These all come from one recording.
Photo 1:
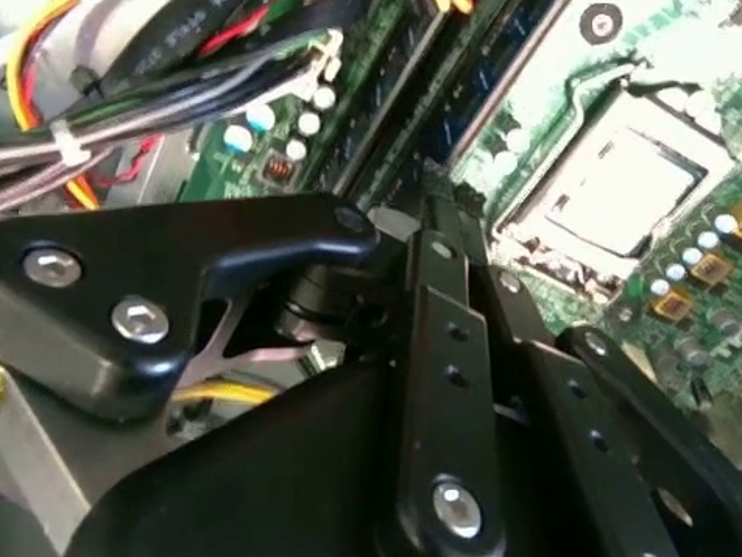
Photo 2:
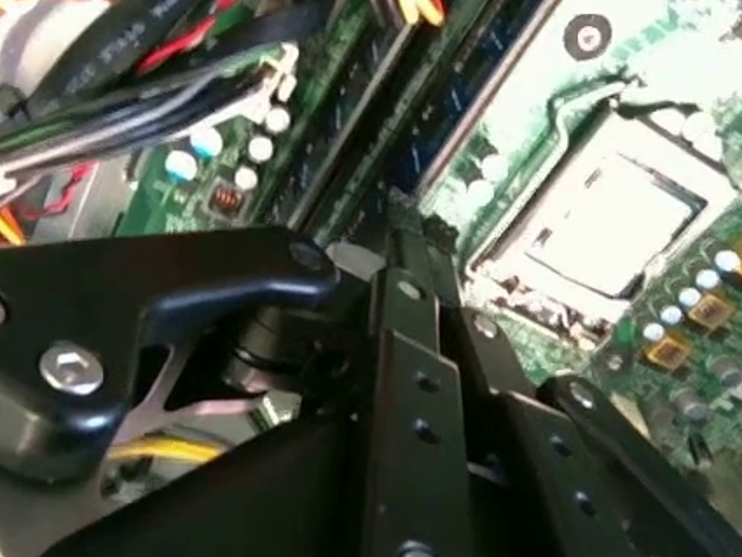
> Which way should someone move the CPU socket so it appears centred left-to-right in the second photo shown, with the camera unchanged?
left
